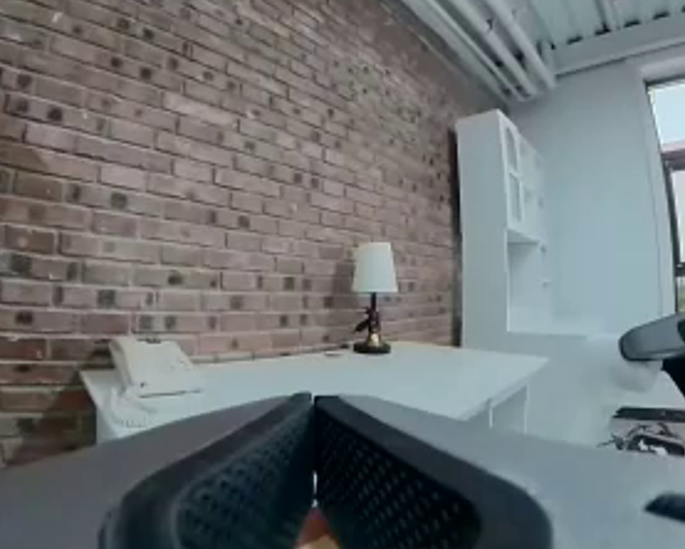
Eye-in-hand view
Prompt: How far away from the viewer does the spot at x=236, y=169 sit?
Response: 102.5cm

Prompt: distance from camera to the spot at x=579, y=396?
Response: 153.9cm

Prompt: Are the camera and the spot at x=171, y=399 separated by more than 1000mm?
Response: no

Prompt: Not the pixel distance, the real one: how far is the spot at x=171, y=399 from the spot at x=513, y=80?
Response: 310.7cm

